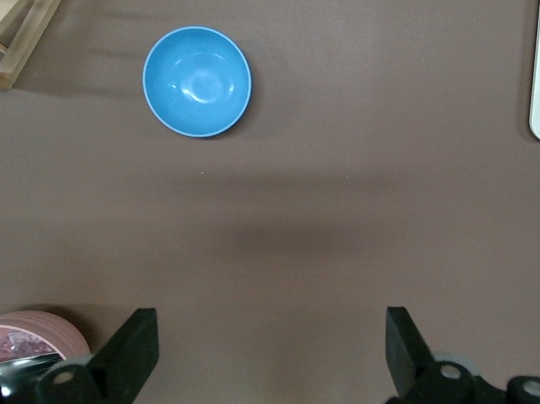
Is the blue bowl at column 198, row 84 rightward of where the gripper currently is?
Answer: No
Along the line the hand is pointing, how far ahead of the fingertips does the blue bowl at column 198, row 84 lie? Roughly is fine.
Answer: 37 centimeters
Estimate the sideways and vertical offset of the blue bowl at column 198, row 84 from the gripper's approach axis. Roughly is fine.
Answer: 12 centimeters left, 14 centimeters up
